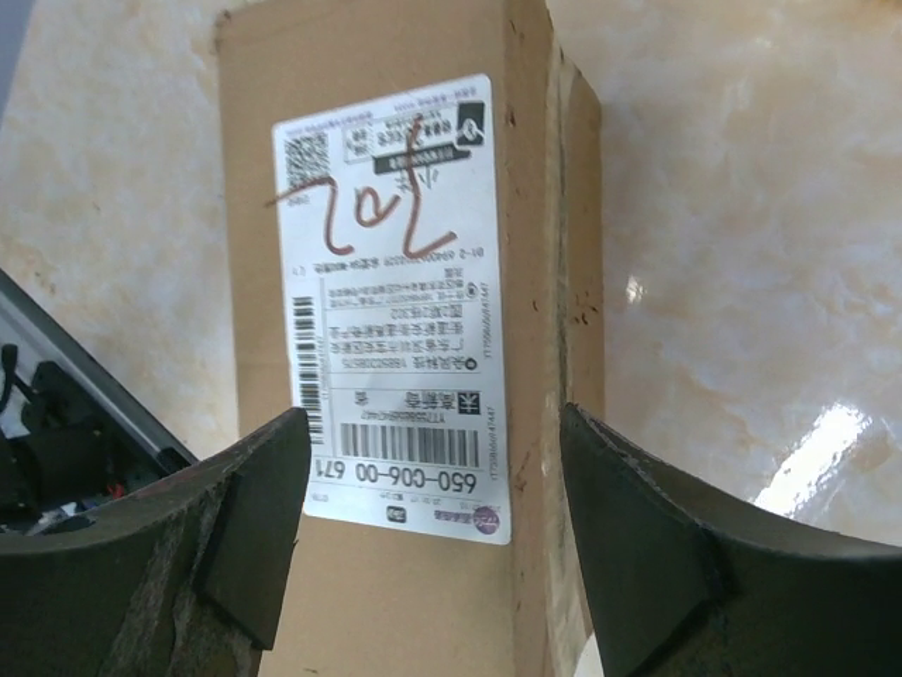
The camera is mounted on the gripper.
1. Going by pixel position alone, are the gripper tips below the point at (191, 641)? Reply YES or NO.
NO.
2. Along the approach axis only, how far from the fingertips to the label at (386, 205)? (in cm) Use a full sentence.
Moving straight along its axis, the tool tip reaches the level of the label at (386, 205) after 5.6 cm.
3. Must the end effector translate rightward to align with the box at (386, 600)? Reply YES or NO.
NO
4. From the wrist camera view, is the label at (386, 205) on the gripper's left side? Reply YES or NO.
YES
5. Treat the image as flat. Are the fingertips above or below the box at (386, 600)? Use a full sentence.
The fingertips appear above the box at (386, 600) in the image.
